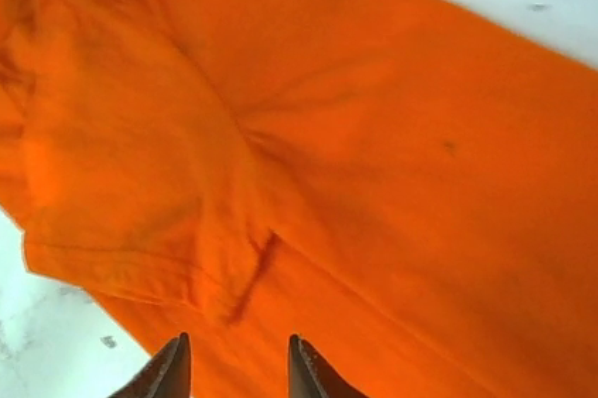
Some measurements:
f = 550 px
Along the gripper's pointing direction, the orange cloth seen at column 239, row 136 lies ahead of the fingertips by 12 cm.
